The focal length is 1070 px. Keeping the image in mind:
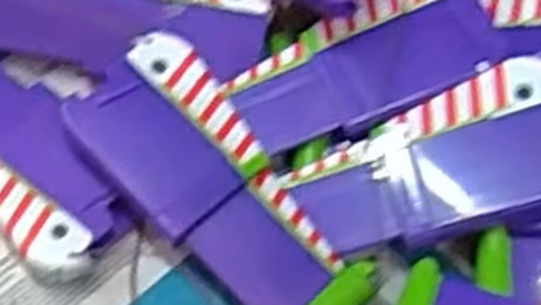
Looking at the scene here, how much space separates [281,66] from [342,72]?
0.075ft

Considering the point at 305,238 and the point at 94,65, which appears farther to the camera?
the point at 94,65

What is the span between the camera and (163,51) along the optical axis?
1.242ft

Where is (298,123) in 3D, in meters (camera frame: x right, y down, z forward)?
(0.010, -0.010, 0.379)

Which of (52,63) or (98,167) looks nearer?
(98,167)

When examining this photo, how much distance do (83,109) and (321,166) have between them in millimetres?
85

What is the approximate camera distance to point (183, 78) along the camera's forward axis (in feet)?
1.235

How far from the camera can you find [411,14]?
1.270 feet

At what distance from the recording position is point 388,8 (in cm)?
38.8

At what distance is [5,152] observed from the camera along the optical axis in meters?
0.376

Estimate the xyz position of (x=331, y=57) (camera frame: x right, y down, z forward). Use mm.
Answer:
(22, -34, 386)

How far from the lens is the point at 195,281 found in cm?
36.8

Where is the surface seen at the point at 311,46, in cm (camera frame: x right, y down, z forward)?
(1.5, -3.8, 38.9)

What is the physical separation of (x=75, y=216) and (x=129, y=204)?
0.062 ft

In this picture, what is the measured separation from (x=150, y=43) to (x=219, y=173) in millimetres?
54

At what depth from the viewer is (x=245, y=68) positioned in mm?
392

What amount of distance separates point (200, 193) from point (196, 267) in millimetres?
27

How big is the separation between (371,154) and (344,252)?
0.036m

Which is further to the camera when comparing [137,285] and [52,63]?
[52,63]

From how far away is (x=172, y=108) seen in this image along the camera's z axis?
14.59 inches

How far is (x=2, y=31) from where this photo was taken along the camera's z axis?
1.289 feet
